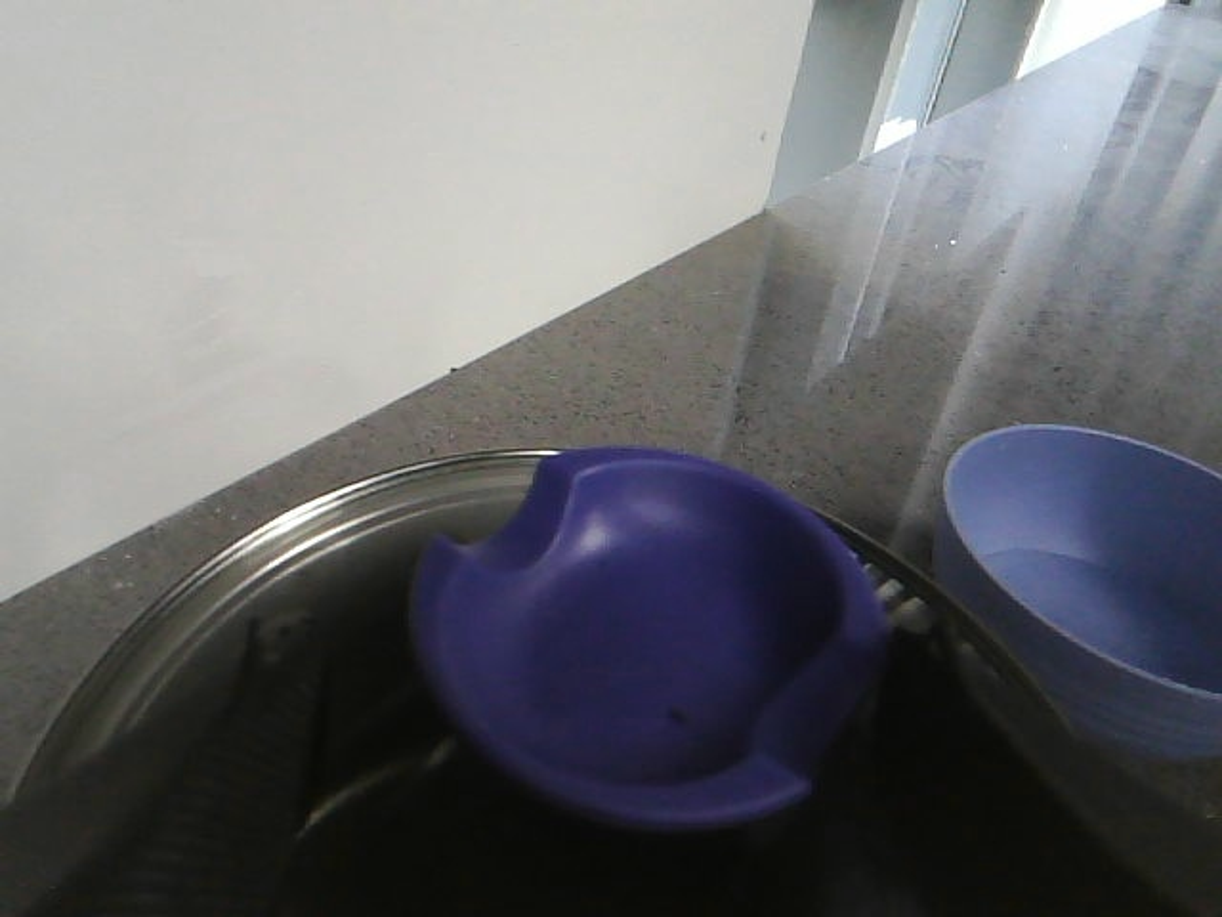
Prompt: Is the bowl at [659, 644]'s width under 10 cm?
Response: Yes.

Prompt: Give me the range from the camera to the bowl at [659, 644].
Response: 128 mm.

